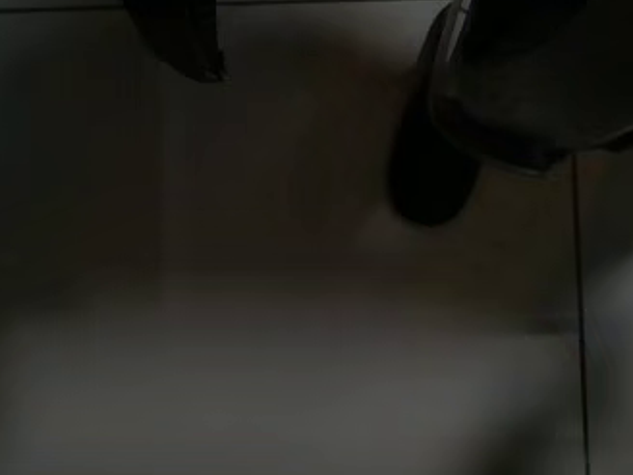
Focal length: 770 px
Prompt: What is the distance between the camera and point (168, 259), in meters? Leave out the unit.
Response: 0.579

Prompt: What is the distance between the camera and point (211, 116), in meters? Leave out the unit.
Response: 0.574

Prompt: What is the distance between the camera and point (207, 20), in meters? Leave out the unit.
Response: 0.087

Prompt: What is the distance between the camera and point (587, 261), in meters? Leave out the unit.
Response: 0.591

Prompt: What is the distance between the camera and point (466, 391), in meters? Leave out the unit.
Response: 0.587

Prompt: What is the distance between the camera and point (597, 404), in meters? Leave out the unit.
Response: 0.593

